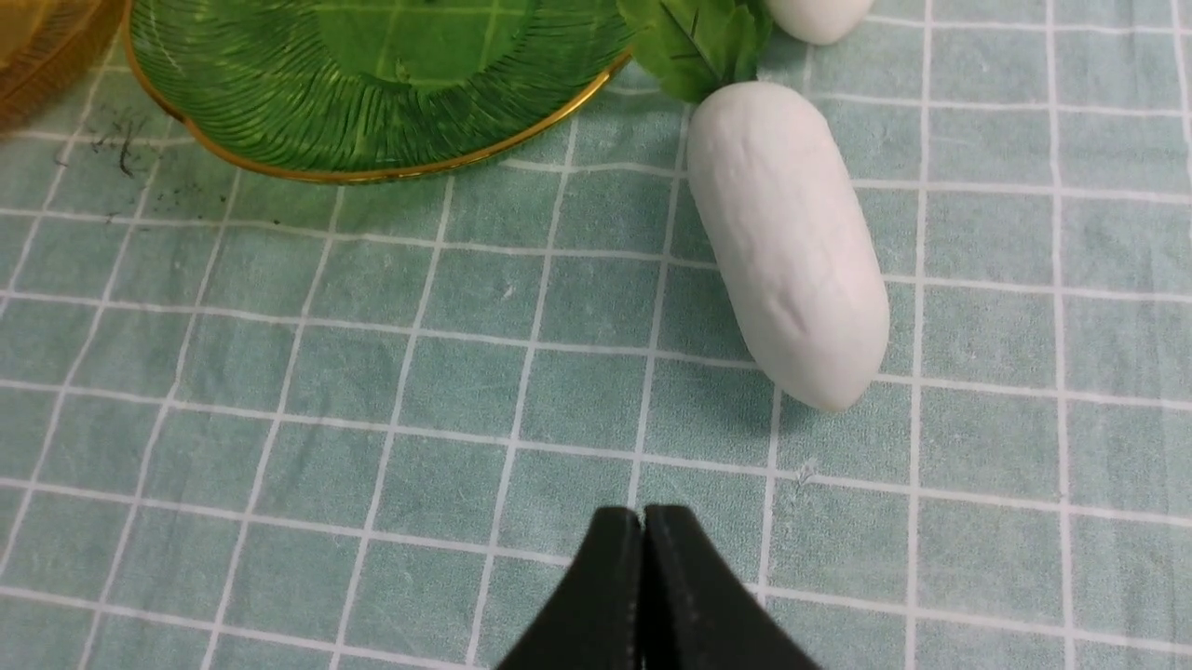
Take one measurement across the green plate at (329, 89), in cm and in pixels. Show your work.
Physical size ≈ 18.4 cm
Edges: (148, 91), (595, 91)
Apparent size = 595 - 148 = 447 px
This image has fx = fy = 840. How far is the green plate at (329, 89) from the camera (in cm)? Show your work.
Depth = focal length * physical size / apparent size = 840 * 18.4 / 447 = 34.6 cm
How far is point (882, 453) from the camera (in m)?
0.30
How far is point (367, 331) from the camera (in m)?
0.34
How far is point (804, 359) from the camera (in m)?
0.27
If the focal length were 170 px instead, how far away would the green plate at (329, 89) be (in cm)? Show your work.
Depth = focal length * physical size / apparent size = 170 * 18.4 / 447 = 7.0 cm
